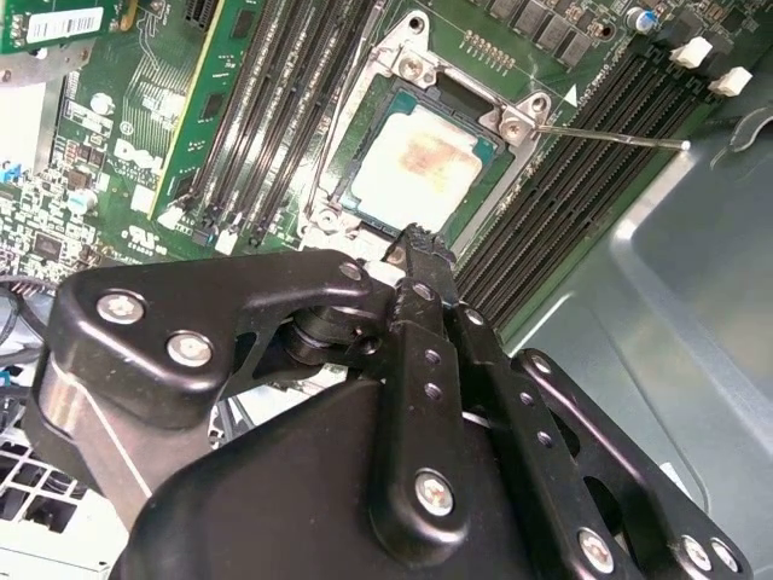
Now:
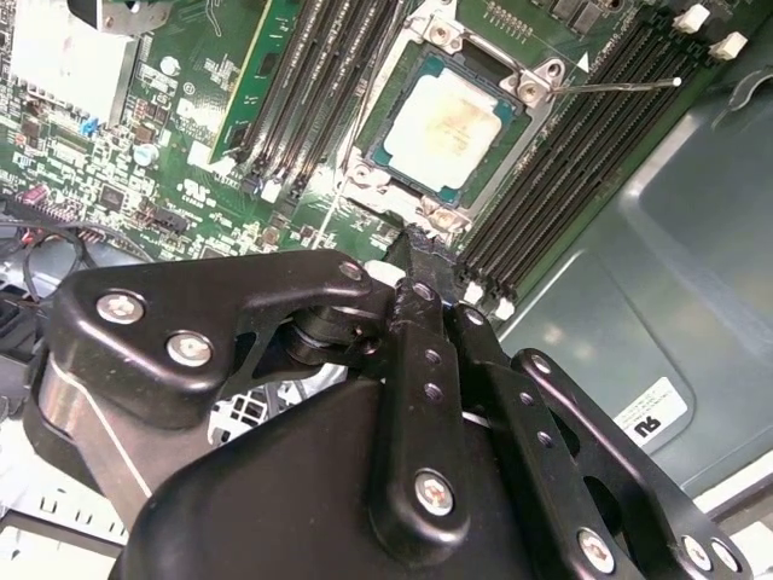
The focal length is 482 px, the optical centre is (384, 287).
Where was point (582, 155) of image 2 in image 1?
[570, 193]
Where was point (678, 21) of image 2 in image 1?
[676, 54]
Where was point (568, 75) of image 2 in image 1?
[554, 110]
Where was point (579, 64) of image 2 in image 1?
[566, 98]
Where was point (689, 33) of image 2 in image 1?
[688, 68]
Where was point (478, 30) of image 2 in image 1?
[454, 62]
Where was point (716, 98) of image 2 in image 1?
[715, 133]
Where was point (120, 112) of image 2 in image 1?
[48, 155]
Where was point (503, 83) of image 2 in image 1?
[482, 120]
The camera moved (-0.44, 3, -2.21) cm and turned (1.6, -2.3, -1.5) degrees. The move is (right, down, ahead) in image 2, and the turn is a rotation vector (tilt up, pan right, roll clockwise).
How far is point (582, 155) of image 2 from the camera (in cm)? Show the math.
Same point in image 1: (570, 193)
Lens distortion: small
Without the rotation = (570, 193) rotated by (-1.6, 2.3, 1.5) degrees = (594, 211)
Disparity in y = 211 - 155 = 56 px
Pixels from centre = 211 - 287 = -76 px
Depth = (focal length · move down - pixels from centre · move ahead) / disparity = (482 · 3 - (-76) · (-2.21)) / 56 = (1446 - 167.96) / 56 = 1278.04 / 56 = 22.8 cm
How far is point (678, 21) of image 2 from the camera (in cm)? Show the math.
Same point in image 1: (676, 54)
Lens distortion: small
Without the rotation = (676, 54) rotated by (-1.6, 2.3, 1.5) degrees = (705, 73)
Disparity in y = 73 - 21 = 52 px
Pixels from centre = 73 - 287 = -214 px
Depth = (focal length · move down - pixels from centre · move ahead) / disparity = (482 · 3 - (-214) · (-2.21)) / 52 = (1446 - 472.94) / 52 = 973.06 / 52 = 18.7 cm
